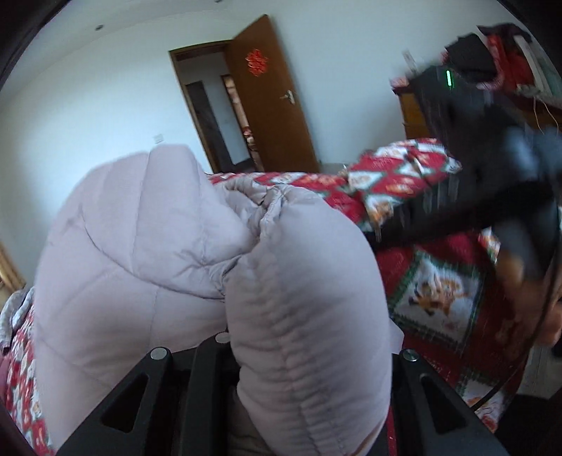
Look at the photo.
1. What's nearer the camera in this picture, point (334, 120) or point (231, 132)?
Point (334, 120)
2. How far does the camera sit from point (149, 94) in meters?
1.54 metres
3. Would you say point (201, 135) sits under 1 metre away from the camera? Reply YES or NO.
NO
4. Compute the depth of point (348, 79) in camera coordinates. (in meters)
1.38 metres
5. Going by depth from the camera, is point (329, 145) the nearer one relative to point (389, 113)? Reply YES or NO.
NO
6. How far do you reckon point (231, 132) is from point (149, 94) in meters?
2.31 metres
